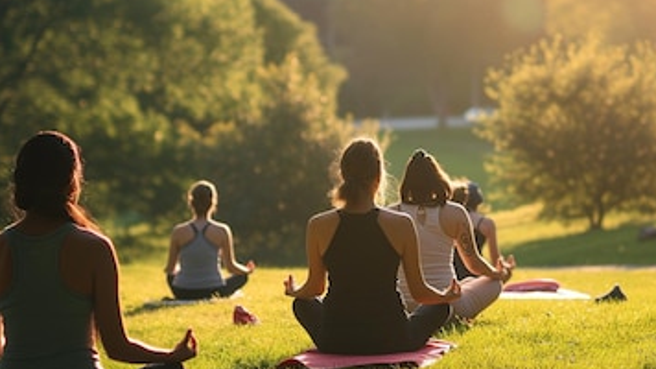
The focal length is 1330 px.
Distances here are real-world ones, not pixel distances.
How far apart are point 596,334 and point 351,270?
2.30 meters

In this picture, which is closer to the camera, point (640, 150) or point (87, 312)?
point (87, 312)

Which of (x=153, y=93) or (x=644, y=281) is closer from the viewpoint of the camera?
(x=644, y=281)

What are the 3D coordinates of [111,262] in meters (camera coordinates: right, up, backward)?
(-1.06, -0.39, -6.66)

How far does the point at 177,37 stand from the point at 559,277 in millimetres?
19504

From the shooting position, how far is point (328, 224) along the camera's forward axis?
898 centimetres

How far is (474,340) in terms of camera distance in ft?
33.1

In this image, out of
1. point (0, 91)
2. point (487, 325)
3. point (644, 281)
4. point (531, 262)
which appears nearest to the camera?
point (487, 325)

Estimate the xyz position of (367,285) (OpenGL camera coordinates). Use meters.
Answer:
(0.27, -0.68, -9.03)

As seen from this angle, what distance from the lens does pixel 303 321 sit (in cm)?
953

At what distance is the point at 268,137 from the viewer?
130 ft

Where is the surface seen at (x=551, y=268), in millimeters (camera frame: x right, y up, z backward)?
(4809, -1807, -28323)

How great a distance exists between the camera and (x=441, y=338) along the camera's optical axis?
10.3 metres

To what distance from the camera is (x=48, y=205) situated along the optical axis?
6609 millimetres

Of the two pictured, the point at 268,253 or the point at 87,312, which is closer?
the point at 87,312

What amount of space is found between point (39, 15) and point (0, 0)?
1112mm

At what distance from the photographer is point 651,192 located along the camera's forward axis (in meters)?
37.0

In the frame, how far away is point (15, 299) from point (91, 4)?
1209 inches

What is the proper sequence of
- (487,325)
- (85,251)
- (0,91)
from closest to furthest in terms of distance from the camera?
(85,251)
(487,325)
(0,91)

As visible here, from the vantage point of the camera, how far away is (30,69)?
38.8 metres

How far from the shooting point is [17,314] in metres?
6.69

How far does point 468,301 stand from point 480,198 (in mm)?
3405

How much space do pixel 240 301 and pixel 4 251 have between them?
832cm
